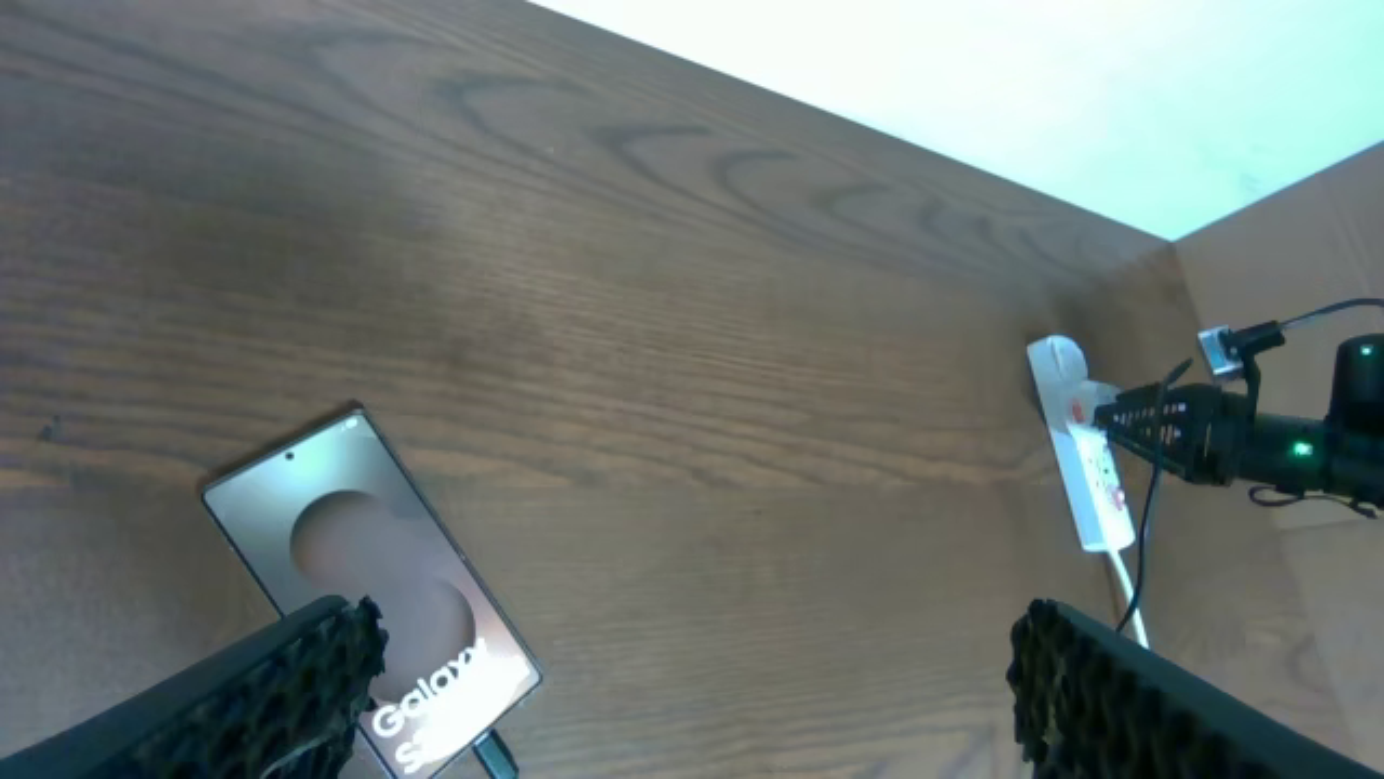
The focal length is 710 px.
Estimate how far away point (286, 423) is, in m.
0.332
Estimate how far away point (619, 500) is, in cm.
41.3
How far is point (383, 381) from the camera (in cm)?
36.3
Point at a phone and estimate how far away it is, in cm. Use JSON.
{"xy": [325, 516], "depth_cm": 32.0}
